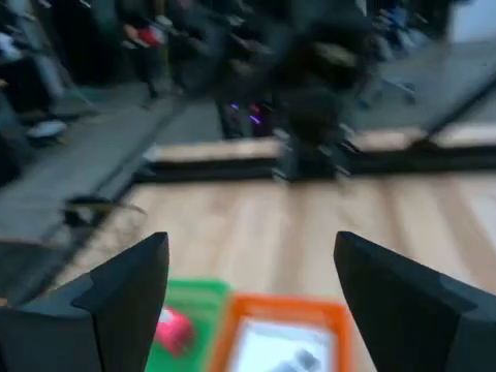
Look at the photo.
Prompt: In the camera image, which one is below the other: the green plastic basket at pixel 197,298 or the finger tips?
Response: the green plastic basket at pixel 197,298

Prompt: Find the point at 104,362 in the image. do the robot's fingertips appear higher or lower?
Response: higher

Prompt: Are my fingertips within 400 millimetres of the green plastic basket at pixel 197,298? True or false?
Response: true

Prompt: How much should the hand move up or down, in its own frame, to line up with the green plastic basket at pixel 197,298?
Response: down 182 millimetres

